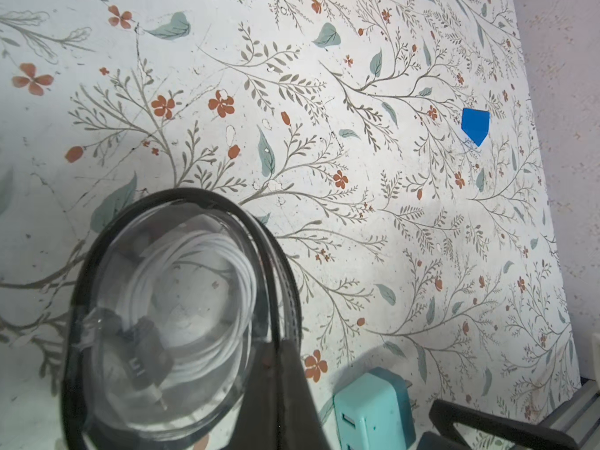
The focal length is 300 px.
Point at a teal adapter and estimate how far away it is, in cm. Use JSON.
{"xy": [373, 404], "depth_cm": 18.4}
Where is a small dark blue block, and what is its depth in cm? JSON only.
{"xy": [474, 118], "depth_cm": 36.3}
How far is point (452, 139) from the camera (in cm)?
32.8
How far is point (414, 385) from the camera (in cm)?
23.5
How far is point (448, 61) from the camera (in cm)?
35.2
